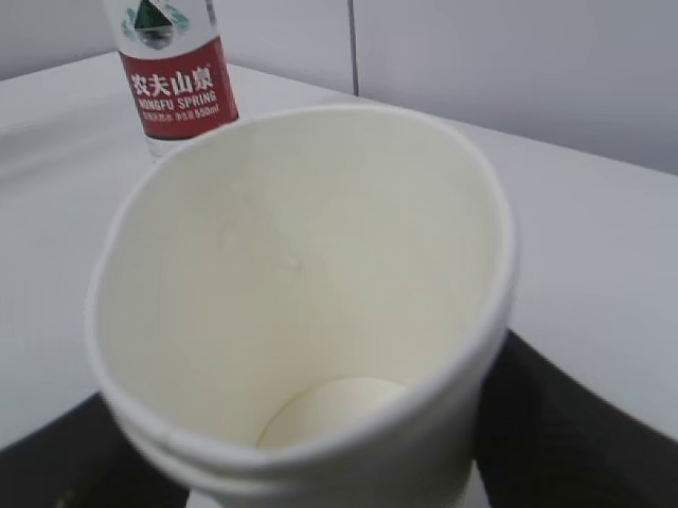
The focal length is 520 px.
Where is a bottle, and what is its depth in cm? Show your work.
Location: (167, 39)
Edges: (127, 80), (221, 51)
Span in the image = sqrt((221 - 127)**2 + (80 - 51)**2) = 98 px
Real span ~ 6.2 cm
Depth = focal length * real span / span in the image = 520 * 6.2 / 98 = 32.9 cm
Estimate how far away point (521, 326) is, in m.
0.221
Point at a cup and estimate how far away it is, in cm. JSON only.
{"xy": [300, 296], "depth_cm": 14.1}
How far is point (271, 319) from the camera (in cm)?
14.0
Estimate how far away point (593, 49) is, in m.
0.339
